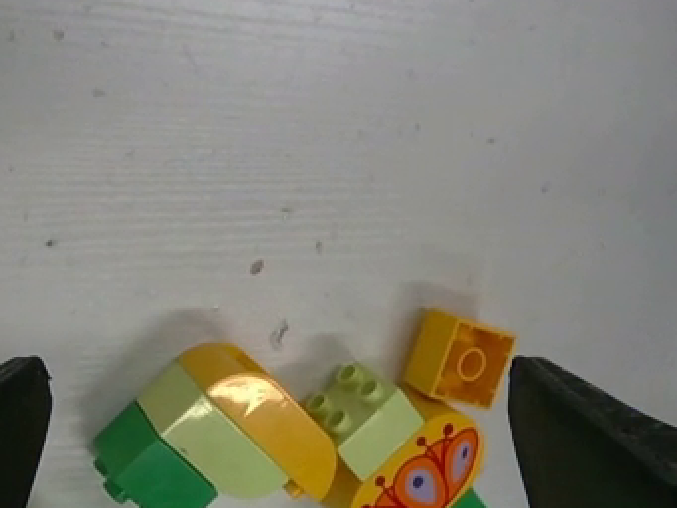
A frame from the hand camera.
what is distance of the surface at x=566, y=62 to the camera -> From the lens, the surface at x=566, y=62 is about 12.6 inches away.
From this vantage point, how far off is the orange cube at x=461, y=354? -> The camera sees the orange cube at x=461, y=354 at a depth of 11.7 inches.
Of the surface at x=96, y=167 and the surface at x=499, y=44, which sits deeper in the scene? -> In this photo, of the surface at x=96, y=167 and the surface at x=499, y=44, the more distant one is the surface at x=499, y=44.
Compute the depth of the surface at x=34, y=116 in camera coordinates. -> From the viewpoint of this photo, the surface at x=34, y=116 is 9.1 inches away.
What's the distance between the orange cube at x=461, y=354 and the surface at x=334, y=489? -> A straight line from the orange cube at x=461, y=354 to the surface at x=334, y=489 would be 2.8 inches long.
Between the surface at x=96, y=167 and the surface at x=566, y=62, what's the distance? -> The real-world distance between the surface at x=96, y=167 and the surface at x=566, y=62 is approximately 7.5 inches.
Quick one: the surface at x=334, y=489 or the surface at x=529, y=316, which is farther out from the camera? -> Between the surface at x=529, y=316 and the surface at x=334, y=489, the more distant from the lens is the surface at x=529, y=316.
